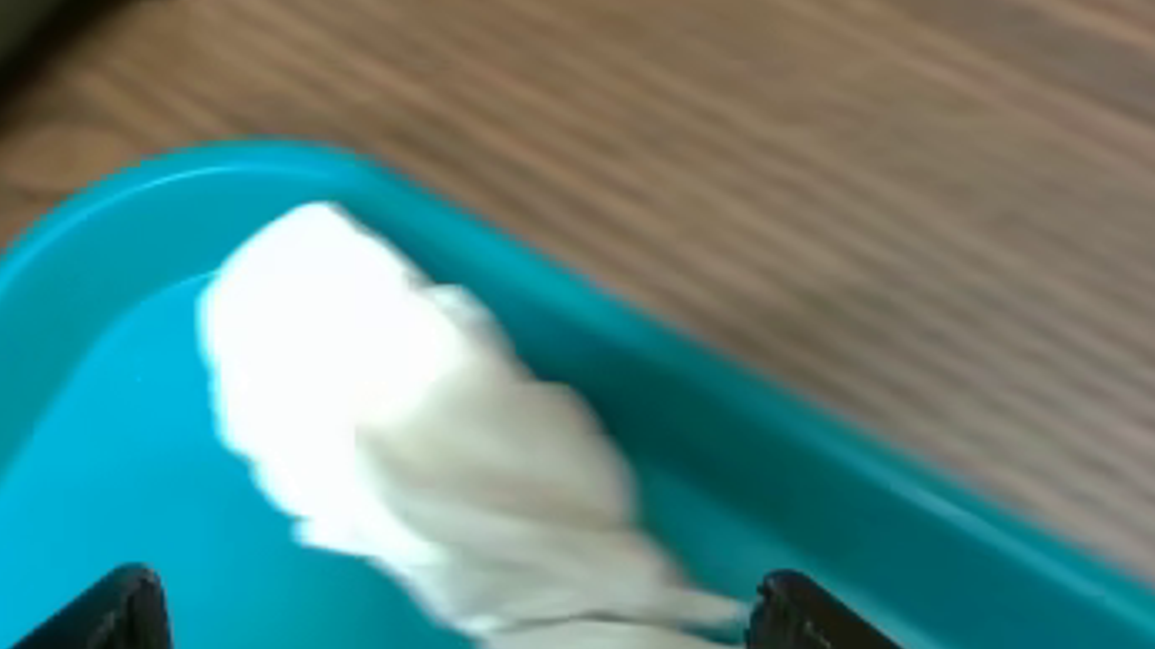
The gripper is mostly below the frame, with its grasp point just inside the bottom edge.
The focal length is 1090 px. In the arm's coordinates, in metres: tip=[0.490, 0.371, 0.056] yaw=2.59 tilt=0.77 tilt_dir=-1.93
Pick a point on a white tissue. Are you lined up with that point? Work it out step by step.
White tissue: at (436, 463)
Where the gripper would land if lowered straight down: (508, 619)
Error right in the picture ~ -0.007 m
Error up in the picture ~ 0.018 m
Picture right, in the arm's axes = (cos(yaw), sin(yaw)) = (cos(2.59), sin(2.59)) = (-0.852, 0.524)
Picture up, in the arm's axes = (-sin(yaw), cos(yaw)) = (-0.524, -0.852)
Move = error right * picture right + error up * picture up = -0.007 * (-0.852, 0.524) + 0.018 * (-0.524, -0.852) = (-0.003, -0.019) m
New position = tip + move = (0.490, 0.371) + (-0.003, -0.019) = (0.487, 0.352) m
Length of the move = sqrt((-0.003)**2 + (-0.019)**2) = 0.019 m
Lined up (within 0.02 m)? 0.019 < 0.02, so yes
